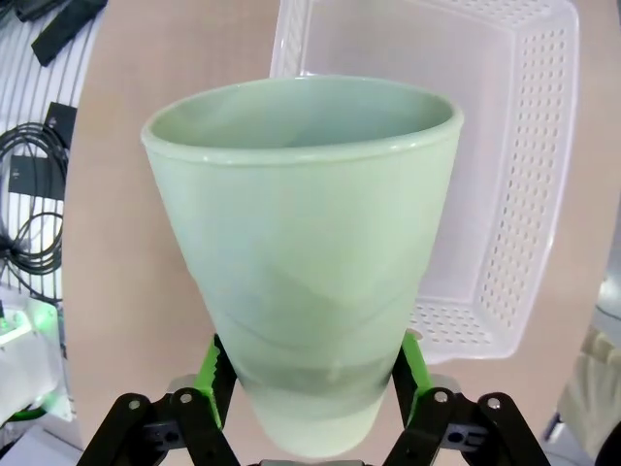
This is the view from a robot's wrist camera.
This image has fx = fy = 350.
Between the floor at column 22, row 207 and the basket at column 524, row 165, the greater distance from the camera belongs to the floor.
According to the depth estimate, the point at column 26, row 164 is 16 inches from the camera.
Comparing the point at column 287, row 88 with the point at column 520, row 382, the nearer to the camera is the point at column 287, row 88.
